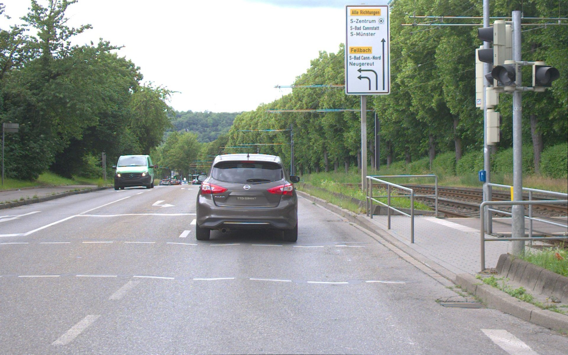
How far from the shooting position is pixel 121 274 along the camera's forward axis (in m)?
12.6

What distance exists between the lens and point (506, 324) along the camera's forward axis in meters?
9.74

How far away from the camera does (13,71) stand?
52.4m

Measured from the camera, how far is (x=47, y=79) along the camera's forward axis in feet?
168

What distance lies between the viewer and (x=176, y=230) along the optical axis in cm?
1952

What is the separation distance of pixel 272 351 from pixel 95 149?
63.4m

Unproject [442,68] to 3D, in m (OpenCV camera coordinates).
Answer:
(9.86, -6.43, 62.22)

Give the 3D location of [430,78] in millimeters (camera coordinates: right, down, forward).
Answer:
(9138, -5846, 62358)

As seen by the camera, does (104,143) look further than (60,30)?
Yes

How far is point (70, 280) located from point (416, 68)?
5416 centimetres

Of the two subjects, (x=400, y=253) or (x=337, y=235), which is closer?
(x=400, y=253)

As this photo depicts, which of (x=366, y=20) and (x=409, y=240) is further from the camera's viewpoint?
(x=366, y=20)

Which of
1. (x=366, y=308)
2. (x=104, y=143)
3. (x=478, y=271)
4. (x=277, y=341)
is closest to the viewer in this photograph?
(x=277, y=341)

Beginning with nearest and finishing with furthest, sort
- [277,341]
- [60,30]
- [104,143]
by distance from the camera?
[277,341] < [60,30] < [104,143]

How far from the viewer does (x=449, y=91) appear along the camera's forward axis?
200 ft

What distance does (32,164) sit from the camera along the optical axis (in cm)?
5046

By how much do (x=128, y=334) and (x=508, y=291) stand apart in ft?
15.0

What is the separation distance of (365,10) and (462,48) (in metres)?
26.1

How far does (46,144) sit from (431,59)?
25457 millimetres

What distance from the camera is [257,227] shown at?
16.6m

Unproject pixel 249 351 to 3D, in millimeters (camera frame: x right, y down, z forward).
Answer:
(-255, 1387, 7964)

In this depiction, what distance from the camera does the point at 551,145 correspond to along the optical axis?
4665 cm

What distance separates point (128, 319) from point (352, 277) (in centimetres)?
449
